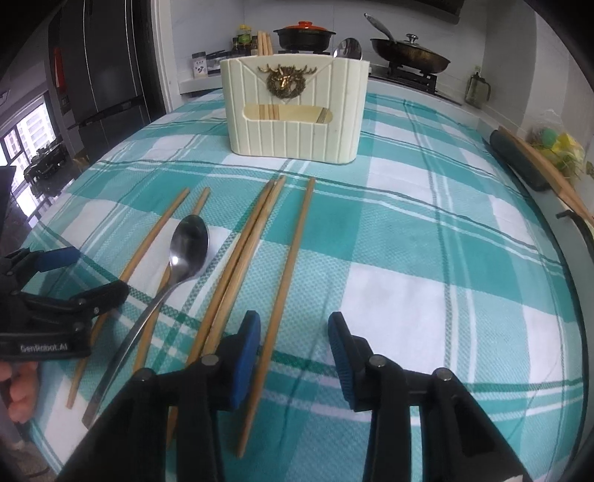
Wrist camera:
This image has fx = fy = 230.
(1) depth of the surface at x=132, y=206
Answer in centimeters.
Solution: 20.3 cm
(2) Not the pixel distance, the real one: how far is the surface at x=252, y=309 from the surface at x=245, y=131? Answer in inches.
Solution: 8.0 in
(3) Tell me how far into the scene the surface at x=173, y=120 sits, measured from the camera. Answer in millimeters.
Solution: 403 mm
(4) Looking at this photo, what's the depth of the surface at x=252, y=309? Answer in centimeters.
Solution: 13.6 cm
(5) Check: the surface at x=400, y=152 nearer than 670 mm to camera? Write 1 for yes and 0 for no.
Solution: 1
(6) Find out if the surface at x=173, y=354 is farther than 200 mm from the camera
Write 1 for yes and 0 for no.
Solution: 0
